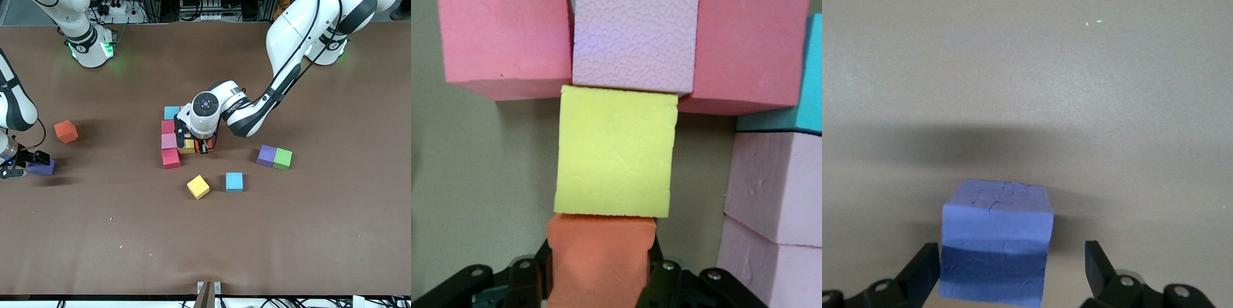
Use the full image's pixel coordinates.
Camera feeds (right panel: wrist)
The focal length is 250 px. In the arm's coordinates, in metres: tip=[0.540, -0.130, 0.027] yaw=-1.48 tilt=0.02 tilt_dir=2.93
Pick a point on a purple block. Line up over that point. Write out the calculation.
Purple block: pixel (995, 231)
Spot straight below the gripper: (1012, 245)
Offset right in the image ≈ -0.007 m
Offset up in the image ≈ 0.022 m
Image right, in the arm's axes = (cos(yaw), sin(yaw)) = (cos(-1.48), sin(-1.48)) = (0.091, -0.996)
Image up, in the arm's axes = (-sin(yaw), cos(yaw)) = (0.996, 0.091)
Move = offset right · image right + offset up · image up = -0.007 · (0.091, -0.996) + 0.022 · (0.996, 0.091) = (0.021, 0.009) m
Goal = tip + move = (0.540, -0.130) + (0.021, 0.009) = (0.561, -0.121) m
Distance to move = √(0.021² + 0.009²) = 0.023 m
Lined up before moving (within 0.02 m)? 0.023 ≥ 0.02, so no
